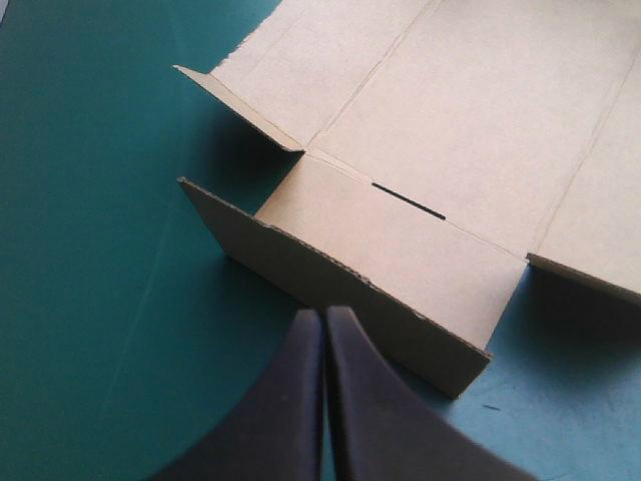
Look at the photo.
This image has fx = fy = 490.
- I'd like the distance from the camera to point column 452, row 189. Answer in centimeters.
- 35.7cm.
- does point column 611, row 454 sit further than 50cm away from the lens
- No.
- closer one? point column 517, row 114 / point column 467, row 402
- Point column 467, row 402.
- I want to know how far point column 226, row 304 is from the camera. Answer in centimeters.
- 33.0cm.
